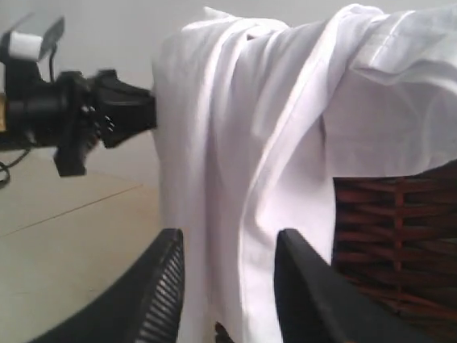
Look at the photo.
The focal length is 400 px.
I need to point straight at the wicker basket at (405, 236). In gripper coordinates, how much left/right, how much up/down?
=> Right 10.4 centimeters, down 5.7 centimeters
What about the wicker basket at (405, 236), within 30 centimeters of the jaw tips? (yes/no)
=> Yes
